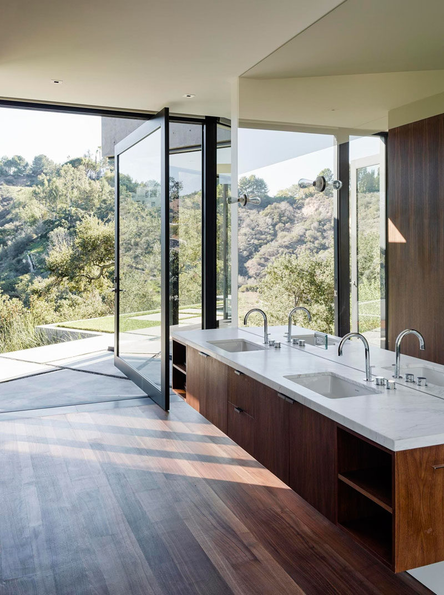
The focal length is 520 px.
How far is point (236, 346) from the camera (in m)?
3.35
